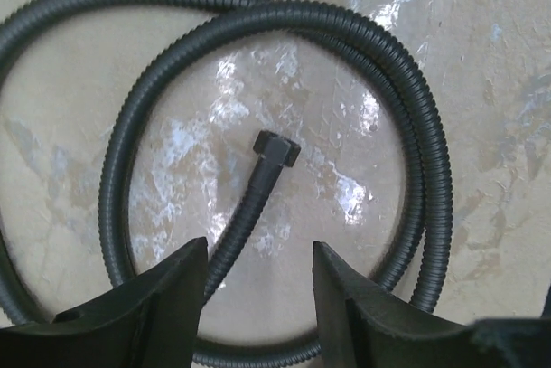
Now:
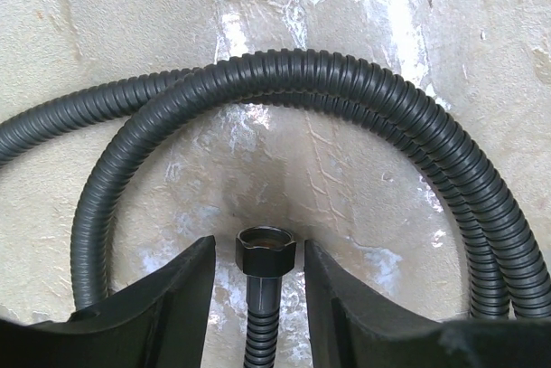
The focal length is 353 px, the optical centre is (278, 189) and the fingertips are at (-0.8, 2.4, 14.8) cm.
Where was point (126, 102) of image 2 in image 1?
[213, 2]
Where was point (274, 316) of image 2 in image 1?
[264, 200]
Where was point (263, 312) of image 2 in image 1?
[259, 191]
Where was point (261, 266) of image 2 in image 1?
[274, 150]
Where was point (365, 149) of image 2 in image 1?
[367, 104]
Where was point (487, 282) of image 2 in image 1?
[411, 224]
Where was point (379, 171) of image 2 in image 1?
[370, 123]
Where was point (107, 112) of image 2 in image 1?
[195, 3]
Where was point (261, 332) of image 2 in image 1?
[252, 208]
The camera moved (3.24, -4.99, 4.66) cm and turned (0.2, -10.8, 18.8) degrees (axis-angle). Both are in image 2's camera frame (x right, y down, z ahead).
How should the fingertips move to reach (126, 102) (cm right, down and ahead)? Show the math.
Match in image 1: (213, 2)
Lens distortion: small
With the camera's turn undone = (213, 2) rotated by (-0.2, 10.8, -18.8) degrees = (225, 29)
Disparity in x = 225 - 126 = 99 px
Pixels from centre = 225 - 278 = -53 px
Depth = (focal length * move right - pixels from centre * move ahead) / disparity = (353 * 3.24 - (-53) * 4.66) / 99 = (1143.72 - (-246.98)) / 99 = 1390.7 / 99 = 14.0 cm
Right of the camera = (x - centre x) * depth / focal length = (126 - 278) * 14.0 / 353 = -6.0 cm
Down from the camera = (y - centre y) * depth / focal length = (102 - 189) * 14.0 / 353 = -3.5 cm
Offset = (right, down, depth) - fingertips = (-6.0, -3.5, 14.0) - (-0.8, 2.4, 14.8) = (-5.2, -5.9, -0.8) cm
Between the fingers? no
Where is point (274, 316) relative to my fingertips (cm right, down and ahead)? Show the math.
Match in image 1: (264, 200)
Lens distortion: small
With the camera's turn undone = (264, 200) rotated by (-0.2, 10.8, -18.8) degrees = (334, 194)
Disparity in y = 194 - 316 = -122 px
Pixels from centre = 194 - 189 = 5 px
Depth = (focal length * move down - pixels from centre * move ahead) / disparity = (353 * (-4.99) - 5 * 4.66) / (-122) = (-1761.47 - 23.3) / (-122) = -1784.77 / (-122) = 14.6 cm
Right of the camera = (x - centre x) * depth / focal length = (274 - 278) * 14.6 / 353 = -0.2 cm
Down from the camera = (y - centre y) * depth / focal length = (316 - 189) * 14.6 / 353 = 5.3 cm
Offset = (right, down, depth) - fingertips = (-0.2, 5.3, 14.6) - (-0.8, 2.4, 14.8) = (0.6, 2.9, -0.2) cm
Between the fingers? maybe
